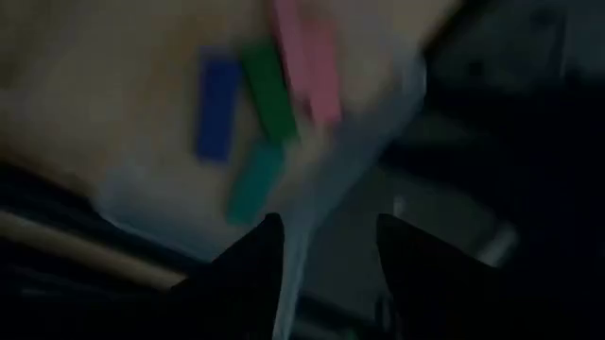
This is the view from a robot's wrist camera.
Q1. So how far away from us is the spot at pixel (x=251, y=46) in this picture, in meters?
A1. Depth: 0.21 m.

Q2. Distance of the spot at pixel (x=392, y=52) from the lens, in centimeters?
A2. The depth is 25 cm.

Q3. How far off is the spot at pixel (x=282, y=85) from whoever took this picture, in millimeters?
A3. Looks like 216 mm.

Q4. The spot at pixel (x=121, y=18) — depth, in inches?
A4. Its depth is about 7 in.

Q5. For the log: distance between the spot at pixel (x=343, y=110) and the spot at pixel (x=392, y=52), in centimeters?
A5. It comes to 6 cm.

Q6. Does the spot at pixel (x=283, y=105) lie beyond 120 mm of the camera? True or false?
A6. True

